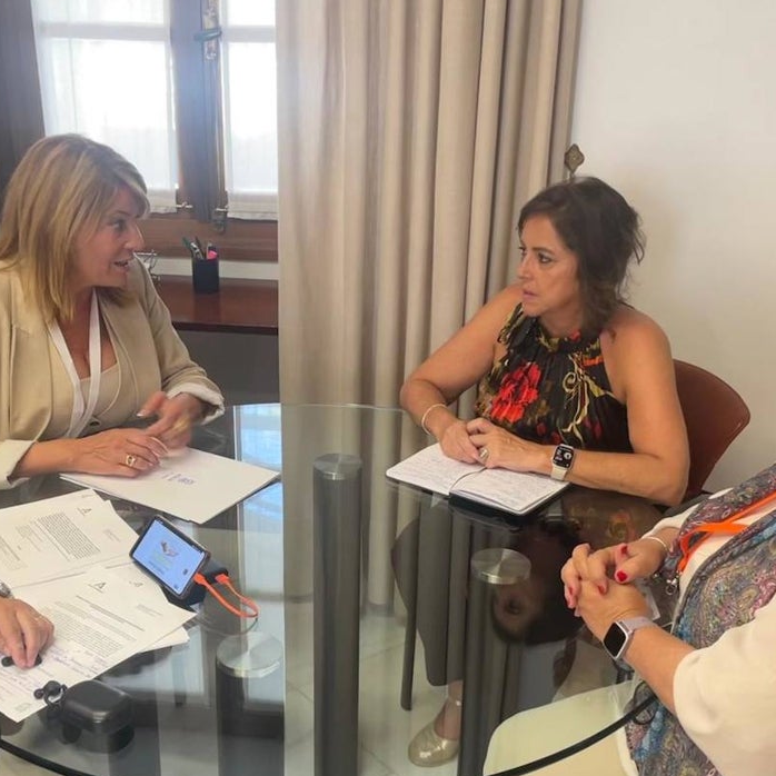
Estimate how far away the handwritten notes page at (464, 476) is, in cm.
177.3
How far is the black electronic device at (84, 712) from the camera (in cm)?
119.0
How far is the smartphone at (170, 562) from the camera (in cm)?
142.3
